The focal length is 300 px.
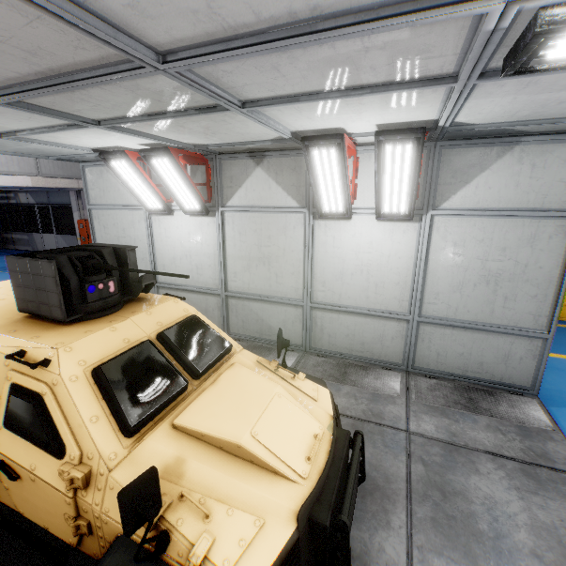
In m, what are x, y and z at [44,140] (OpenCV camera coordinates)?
(-3.88, -2.33, 4.83)

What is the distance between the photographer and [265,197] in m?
5.93

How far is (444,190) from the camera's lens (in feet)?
15.8

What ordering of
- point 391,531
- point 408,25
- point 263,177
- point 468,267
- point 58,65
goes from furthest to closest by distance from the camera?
point 263,177 → point 468,267 → point 391,531 → point 58,65 → point 408,25

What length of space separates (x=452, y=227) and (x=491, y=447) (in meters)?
3.19

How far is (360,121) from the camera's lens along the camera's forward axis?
3660 millimetres

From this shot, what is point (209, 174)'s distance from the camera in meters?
6.24

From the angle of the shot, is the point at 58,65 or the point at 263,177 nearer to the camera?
the point at 58,65

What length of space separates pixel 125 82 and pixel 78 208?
18.3 metres

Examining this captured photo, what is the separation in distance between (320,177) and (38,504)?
472 centimetres

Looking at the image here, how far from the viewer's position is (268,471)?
208 centimetres

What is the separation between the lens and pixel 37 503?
2.10m

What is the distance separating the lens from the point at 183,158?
613cm

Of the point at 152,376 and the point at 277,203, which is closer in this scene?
the point at 152,376

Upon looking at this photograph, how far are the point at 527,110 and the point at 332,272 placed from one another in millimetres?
3496

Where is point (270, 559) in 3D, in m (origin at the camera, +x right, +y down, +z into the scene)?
(-0.07, 1.55, 1.70)

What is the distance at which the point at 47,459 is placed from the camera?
6.50 ft

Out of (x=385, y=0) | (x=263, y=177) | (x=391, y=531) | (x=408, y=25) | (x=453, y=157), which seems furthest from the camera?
(x=263, y=177)

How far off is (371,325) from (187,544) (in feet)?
15.5

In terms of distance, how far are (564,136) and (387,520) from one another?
17.4 feet

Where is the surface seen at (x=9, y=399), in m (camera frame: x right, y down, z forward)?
(-1.91, 0.81, 2.10)

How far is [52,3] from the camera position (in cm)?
136
